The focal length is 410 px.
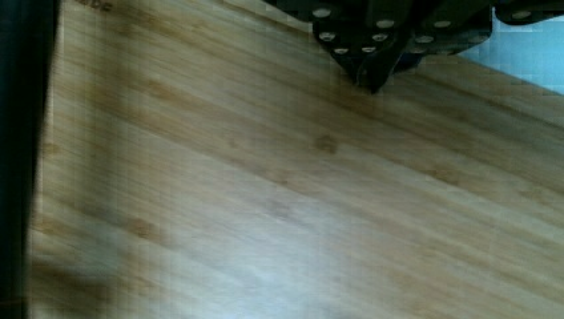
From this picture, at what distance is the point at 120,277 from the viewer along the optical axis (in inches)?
6.80

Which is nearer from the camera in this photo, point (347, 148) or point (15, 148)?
point (15, 148)

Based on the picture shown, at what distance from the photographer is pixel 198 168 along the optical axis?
18.2 centimetres

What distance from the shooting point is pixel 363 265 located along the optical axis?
0.574ft

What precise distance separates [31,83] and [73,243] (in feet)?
0.275

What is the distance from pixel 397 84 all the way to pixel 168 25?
4.35 inches

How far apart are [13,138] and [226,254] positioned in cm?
9.2

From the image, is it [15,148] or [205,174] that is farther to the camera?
[205,174]

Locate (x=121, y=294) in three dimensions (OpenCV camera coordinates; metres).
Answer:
(-0.069, 0.058, 0.171)

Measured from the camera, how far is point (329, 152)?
0.184 m

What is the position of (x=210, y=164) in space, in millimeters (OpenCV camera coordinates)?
(-34, 4, 182)

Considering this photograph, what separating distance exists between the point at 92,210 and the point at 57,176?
0.073ft

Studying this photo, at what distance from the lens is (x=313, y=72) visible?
0.190m

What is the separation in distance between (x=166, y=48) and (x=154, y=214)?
0.077 m

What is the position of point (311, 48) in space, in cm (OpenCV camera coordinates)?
(1.1, -5.0, 19.2)

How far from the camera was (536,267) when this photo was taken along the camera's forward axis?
0.575 ft

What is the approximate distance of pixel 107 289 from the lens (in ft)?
0.563

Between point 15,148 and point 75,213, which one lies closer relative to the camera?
point 15,148

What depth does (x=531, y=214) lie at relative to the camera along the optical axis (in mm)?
180

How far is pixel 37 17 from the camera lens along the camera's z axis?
122 mm

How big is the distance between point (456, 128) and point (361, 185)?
5.1cm
